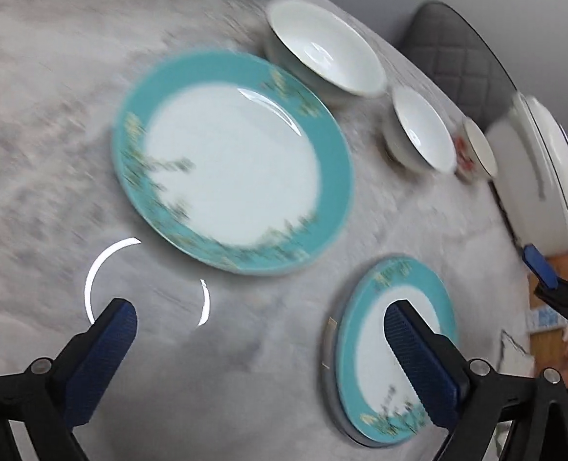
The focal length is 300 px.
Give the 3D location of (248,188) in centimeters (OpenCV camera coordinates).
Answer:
(-2.9, -3.3, 23.8)

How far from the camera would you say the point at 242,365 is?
8.15 inches

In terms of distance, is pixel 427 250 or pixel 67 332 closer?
pixel 67 332

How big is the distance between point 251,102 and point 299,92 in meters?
0.058

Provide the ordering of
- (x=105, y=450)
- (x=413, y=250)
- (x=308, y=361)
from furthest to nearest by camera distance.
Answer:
(x=413, y=250), (x=308, y=361), (x=105, y=450)

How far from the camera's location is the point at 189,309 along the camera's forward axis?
0.650 feet

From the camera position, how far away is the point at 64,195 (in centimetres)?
16.9

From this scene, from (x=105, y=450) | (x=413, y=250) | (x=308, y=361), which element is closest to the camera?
(x=105, y=450)

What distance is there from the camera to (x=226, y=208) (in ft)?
0.741

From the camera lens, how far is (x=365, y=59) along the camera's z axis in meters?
0.357

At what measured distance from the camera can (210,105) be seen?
0.237 meters

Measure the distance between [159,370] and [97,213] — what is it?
4.61 inches

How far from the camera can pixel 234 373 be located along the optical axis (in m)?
0.203

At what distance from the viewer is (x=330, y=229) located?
10.23 inches

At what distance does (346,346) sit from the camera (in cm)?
24.6

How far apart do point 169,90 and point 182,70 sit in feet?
0.080

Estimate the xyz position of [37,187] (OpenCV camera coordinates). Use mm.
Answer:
(-173, -30, 159)

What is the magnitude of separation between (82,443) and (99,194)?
0.185 meters

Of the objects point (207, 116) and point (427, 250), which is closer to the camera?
point (207, 116)

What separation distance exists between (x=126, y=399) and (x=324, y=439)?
17.4cm

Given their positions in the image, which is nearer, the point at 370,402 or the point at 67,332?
the point at 67,332

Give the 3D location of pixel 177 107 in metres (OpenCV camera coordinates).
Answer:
(-0.086, -0.101, 0.223)

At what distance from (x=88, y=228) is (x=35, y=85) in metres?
0.139
